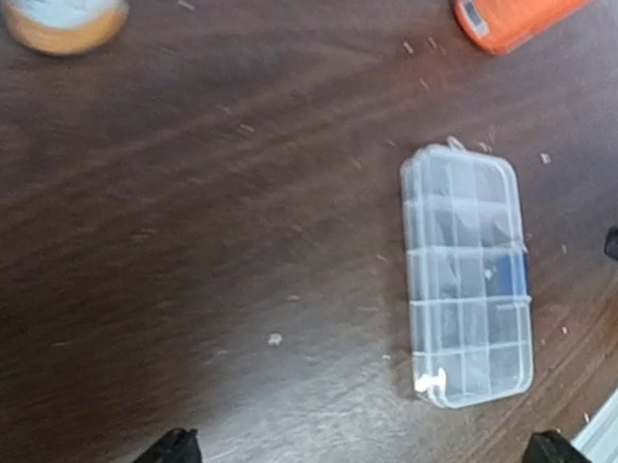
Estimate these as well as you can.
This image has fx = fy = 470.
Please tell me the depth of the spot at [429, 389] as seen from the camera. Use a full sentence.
From where the picture was taken, the spot at [429, 389] is about 22 cm away.
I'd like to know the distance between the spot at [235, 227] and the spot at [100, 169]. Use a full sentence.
A straight line from the spot at [235, 227] to the spot at [100, 169] would be 6 cm long.
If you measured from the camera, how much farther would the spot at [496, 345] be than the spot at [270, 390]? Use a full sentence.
The difference in camera distance, the spot at [496, 345] minus the spot at [270, 390], is 4 cm.
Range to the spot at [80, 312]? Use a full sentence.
Looking through the camera, the spot at [80, 312] is about 17 cm away.
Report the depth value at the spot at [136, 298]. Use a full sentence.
Judging by eye, the spot at [136, 298] is 18 cm from the camera.
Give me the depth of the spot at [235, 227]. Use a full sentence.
Looking through the camera, the spot at [235, 227] is about 20 cm away.
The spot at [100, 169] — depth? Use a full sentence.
The image puts the spot at [100, 169] at a depth of 18 cm.
